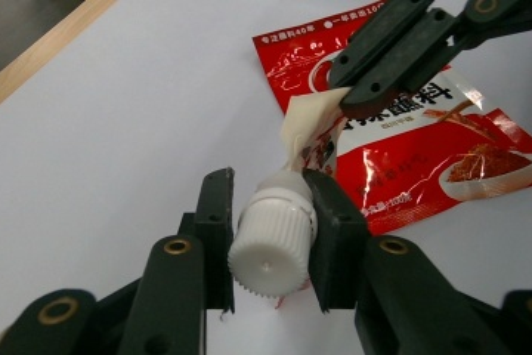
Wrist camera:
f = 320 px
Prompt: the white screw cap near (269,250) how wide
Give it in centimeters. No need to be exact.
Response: Around 2 cm across.

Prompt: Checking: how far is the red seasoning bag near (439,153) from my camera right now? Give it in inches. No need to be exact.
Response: It's roughly 9 in from the lens.

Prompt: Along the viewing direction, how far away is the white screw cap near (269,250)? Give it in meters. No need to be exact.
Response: The white screw cap near (269,250) sits about 0.08 m away.

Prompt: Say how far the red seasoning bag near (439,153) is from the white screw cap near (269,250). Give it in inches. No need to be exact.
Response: roughly 8 in

